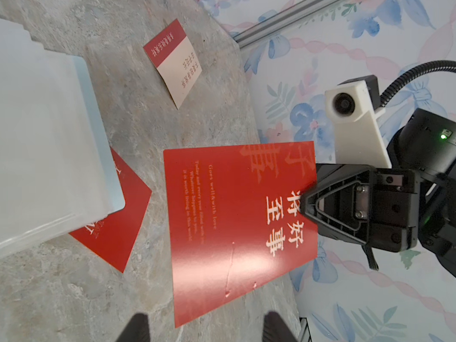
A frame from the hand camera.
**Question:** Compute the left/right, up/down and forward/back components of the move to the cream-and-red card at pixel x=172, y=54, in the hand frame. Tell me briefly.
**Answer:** Roughly 2.1 inches left, 1.0 inches up and 15.7 inches forward.

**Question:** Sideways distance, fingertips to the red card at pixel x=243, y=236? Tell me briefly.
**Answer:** From here, 0.9 inches right.

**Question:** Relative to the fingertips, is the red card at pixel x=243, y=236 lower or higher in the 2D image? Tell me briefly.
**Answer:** The red card at pixel x=243, y=236 is higher in the 2D image.

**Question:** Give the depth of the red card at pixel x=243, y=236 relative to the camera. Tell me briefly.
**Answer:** Around 7.6 inches.

